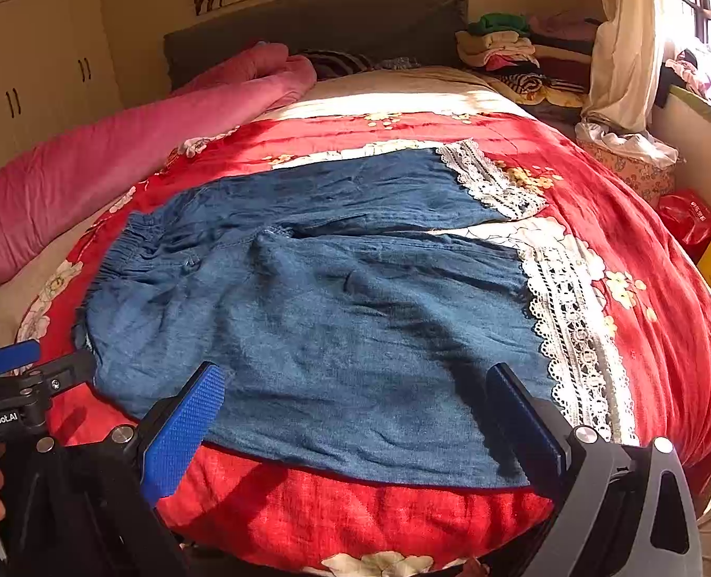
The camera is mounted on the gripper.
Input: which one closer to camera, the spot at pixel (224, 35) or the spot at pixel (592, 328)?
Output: The spot at pixel (592, 328) is in front.
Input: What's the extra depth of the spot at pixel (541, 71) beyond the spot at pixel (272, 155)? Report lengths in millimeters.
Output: Around 661mm, I think.
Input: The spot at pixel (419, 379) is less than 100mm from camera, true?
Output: No.
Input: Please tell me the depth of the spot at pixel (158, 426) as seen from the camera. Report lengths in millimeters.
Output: Estimated at 71mm.
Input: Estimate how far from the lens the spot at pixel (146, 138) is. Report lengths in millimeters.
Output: 587mm, roughly.
